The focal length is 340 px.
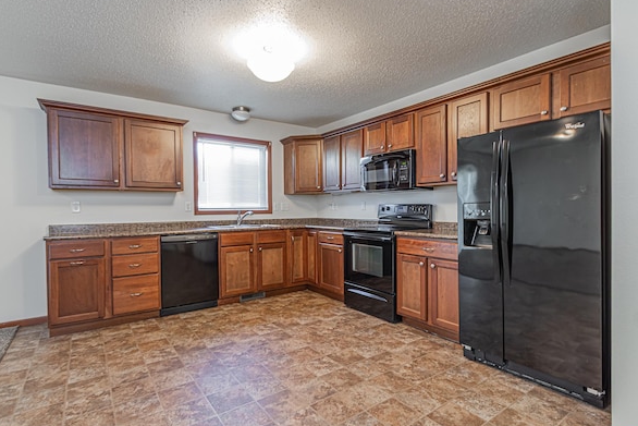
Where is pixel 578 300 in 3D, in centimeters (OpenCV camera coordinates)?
(156, 52, 198)

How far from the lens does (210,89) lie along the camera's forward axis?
3.80 metres

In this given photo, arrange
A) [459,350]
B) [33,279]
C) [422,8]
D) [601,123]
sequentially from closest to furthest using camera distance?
[601,123] → [422,8] → [459,350] → [33,279]

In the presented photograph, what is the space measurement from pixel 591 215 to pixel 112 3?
326 cm

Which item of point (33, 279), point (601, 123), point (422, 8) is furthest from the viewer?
point (33, 279)

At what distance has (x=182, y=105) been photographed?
173 inches

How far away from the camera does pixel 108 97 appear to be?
3922 mm

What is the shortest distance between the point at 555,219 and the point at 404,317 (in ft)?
5.87

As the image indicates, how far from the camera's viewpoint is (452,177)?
3209 millimetres

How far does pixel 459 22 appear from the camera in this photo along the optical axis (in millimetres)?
2434

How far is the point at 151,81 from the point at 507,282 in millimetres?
3779

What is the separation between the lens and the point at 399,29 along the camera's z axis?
8.36ft

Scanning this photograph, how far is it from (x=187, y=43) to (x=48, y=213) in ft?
8.04

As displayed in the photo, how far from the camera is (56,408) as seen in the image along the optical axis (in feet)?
6.61

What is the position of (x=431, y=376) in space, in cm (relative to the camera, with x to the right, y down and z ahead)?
(79, 114, 232)

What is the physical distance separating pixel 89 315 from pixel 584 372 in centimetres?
407

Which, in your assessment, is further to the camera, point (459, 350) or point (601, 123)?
point (459, 350)

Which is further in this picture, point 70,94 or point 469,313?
point 70,94

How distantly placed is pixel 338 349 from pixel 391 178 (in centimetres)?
196

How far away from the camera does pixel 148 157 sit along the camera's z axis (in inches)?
153

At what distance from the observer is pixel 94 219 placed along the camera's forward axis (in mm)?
3834

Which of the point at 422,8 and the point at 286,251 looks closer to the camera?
the point at 422,8

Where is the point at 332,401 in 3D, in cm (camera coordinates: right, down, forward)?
(8, 115, 204)
